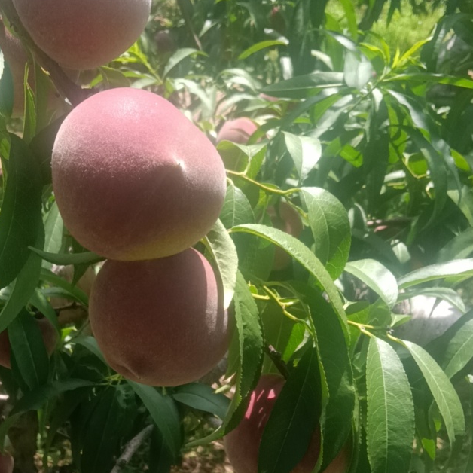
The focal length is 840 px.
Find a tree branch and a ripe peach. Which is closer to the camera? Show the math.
Tree branch: at (12, 18), depth: about 41.9 cm
Ripe peach: at (136, 176), depth: about 34.5 cm
Depths: 34.5 < 41.9
Closer: ripe peach
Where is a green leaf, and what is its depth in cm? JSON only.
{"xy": [388, 422], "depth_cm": 40.0}
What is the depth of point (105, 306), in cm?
38.8
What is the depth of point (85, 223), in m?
0.351
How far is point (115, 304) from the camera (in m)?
0.384
